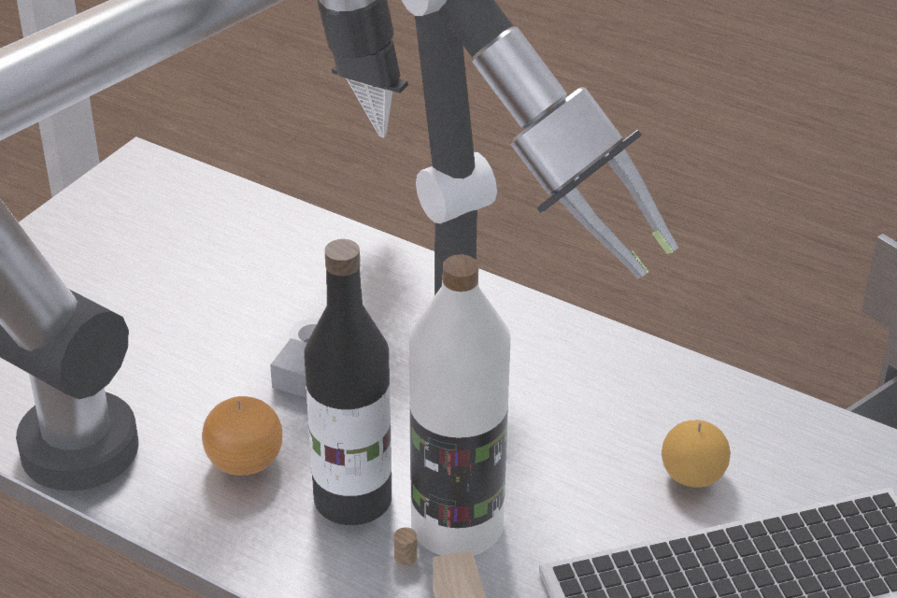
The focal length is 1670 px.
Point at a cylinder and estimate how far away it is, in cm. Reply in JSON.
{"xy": [405, 546], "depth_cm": 152.6}
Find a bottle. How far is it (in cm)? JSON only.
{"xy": [348, 399], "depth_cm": 147.8}
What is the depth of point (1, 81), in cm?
134.8
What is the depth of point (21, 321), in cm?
147.4
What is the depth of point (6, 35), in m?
3.711
